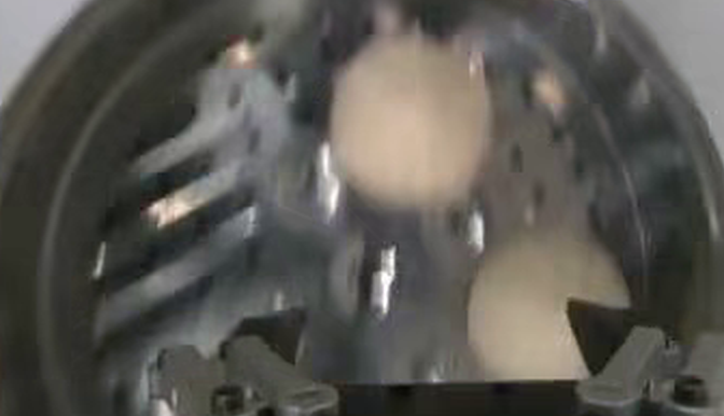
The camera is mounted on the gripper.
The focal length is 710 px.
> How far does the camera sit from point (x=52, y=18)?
0.48 meters
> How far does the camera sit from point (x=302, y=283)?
0.33 meters
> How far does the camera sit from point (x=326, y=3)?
0.31 meters
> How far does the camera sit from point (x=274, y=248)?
0.33 meters
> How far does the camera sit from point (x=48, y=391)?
0.31 meters
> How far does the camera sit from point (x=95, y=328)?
0.33 meters
